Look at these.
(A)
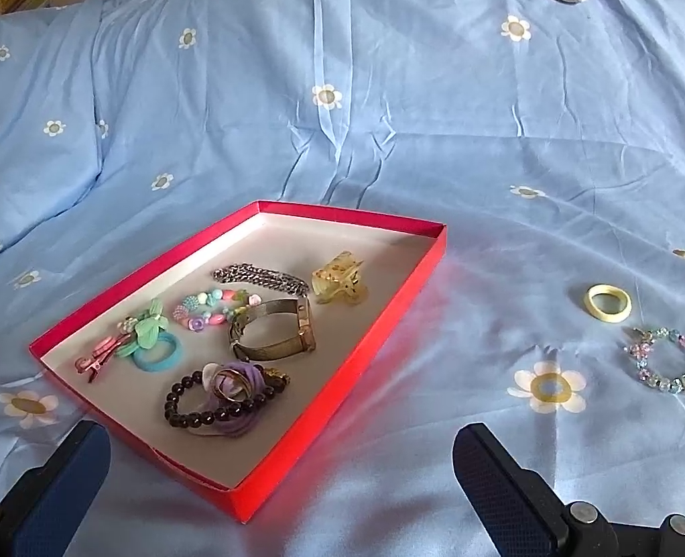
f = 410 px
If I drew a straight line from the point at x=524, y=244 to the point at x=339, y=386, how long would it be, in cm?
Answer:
22.2
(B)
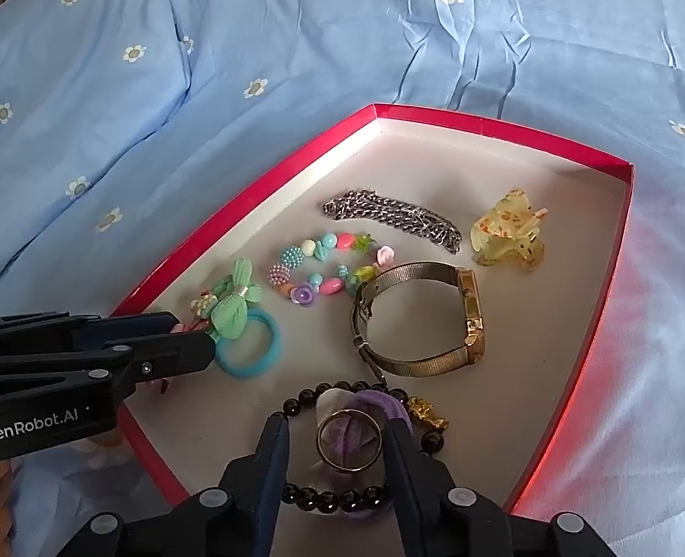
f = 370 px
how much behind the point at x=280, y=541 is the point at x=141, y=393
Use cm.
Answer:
6.3
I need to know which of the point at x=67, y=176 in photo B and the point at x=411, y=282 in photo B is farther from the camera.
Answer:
point at x=67, y=176 in photo B
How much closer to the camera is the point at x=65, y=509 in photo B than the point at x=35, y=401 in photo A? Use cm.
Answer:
10.3
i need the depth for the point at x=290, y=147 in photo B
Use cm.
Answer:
34.8
